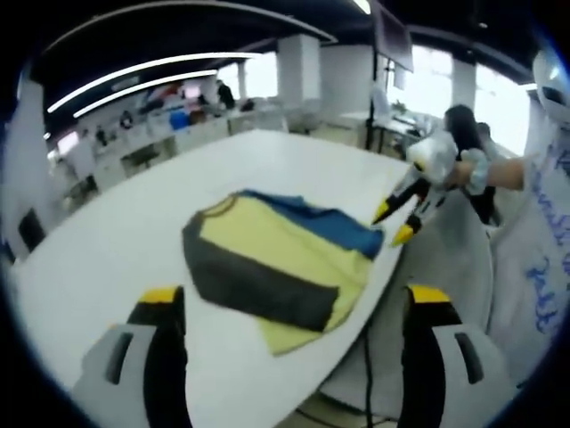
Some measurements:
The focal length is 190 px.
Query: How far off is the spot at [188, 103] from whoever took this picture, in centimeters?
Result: About 409.3 cm.
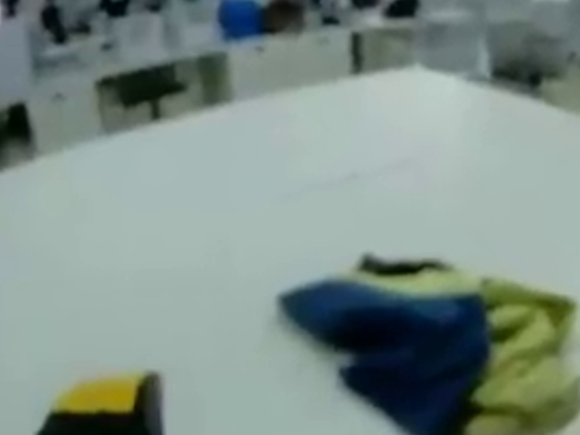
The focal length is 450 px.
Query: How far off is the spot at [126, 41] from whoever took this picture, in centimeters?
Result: About 223.9 cm.
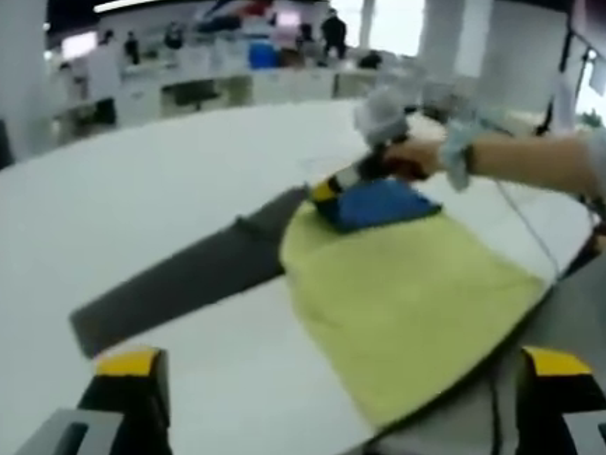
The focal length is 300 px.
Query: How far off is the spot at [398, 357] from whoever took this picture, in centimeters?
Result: About 29.6 cm.
